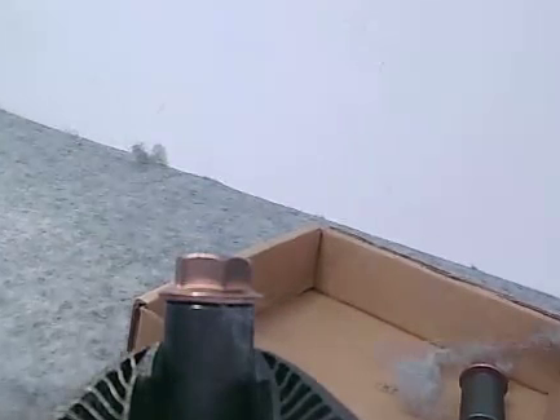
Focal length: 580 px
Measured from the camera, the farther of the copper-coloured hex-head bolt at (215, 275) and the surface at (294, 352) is the surface at (294, 352).
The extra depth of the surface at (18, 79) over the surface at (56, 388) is 40.6 cm.
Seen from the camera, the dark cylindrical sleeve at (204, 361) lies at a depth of 11.2 cm.
